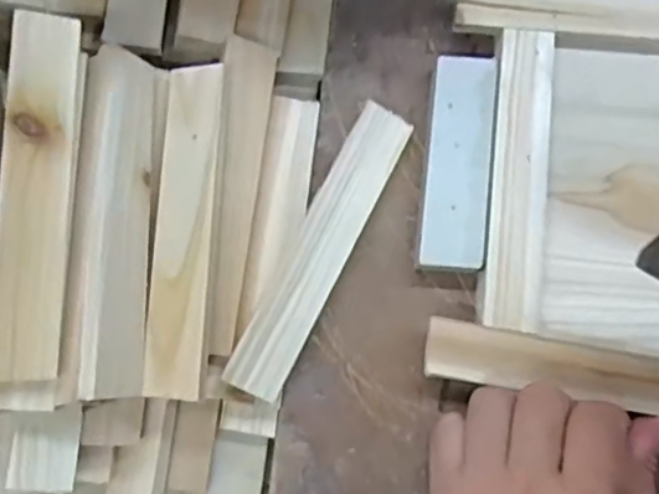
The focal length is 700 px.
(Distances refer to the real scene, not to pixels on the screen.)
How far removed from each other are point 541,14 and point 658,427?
212mm

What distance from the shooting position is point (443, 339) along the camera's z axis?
0.332 m

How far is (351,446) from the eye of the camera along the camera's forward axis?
0.337 m

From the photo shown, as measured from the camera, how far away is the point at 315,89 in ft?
1.246

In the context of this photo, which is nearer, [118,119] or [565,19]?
[118,119]

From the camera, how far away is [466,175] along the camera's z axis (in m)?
0.349

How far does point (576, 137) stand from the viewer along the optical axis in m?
0.357

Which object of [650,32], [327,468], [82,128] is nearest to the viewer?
[82,128]

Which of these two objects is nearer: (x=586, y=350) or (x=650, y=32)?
(x=586, y=350)

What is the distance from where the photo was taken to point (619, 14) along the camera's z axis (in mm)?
368

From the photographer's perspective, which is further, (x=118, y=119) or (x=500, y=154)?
(x=500, y=154)

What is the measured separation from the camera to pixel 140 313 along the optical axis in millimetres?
308

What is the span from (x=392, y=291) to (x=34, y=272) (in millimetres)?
168

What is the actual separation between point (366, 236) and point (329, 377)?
0.241 feet

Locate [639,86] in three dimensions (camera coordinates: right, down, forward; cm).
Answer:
(16.2, -8.4, 36.5)

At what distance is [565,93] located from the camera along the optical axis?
360mm

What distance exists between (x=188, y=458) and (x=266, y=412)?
0.043 meters

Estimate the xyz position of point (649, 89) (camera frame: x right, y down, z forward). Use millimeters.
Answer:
(167, -82, 366)

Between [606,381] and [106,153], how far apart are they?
9.94 inches

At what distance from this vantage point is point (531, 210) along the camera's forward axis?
1.130ft

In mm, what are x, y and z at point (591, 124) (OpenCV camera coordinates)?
(135, -63, 360)

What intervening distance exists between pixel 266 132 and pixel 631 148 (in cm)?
18.8

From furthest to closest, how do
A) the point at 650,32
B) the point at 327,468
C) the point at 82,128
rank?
1. the point at 650,32
2. the point at 327,468
3. the point at 82,128
